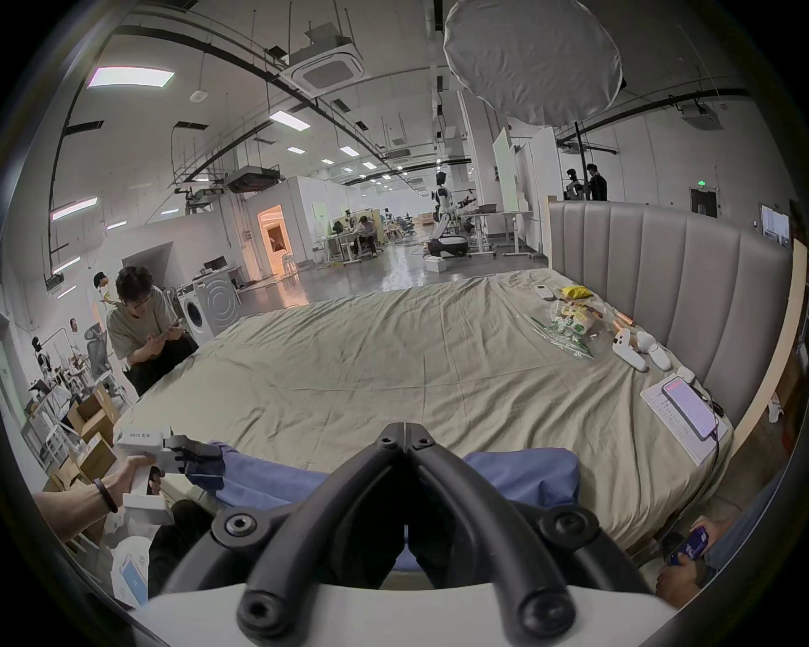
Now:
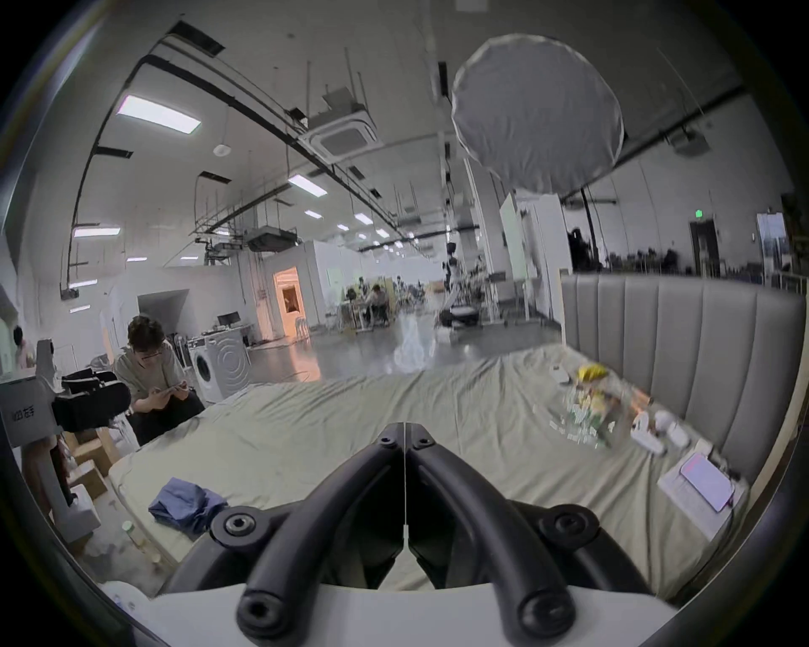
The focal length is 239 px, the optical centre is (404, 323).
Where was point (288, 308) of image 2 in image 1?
[275, 247]
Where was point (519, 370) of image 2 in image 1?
[504, 287]
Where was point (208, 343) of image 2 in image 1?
[197, 288]
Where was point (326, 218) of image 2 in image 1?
[310, 153]
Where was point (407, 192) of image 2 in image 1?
[395, 124]
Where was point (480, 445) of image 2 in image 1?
[465, 346]
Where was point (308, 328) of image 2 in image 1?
[295, 265]
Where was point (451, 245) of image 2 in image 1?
[441, 175]
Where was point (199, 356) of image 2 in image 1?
[189, 303]
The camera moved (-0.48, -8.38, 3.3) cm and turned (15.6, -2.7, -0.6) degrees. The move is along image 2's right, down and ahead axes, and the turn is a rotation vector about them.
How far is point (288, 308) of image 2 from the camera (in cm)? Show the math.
Same point in image 1: (275, 247)
Lens distortion: too large to triangulate
Depth by eye ~ 741.3 cm
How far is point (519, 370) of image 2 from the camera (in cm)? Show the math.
Same point in image 1: (504, 287)
Lens distortion: too large to triangulate
Depth by eye ~ 92.1 cm
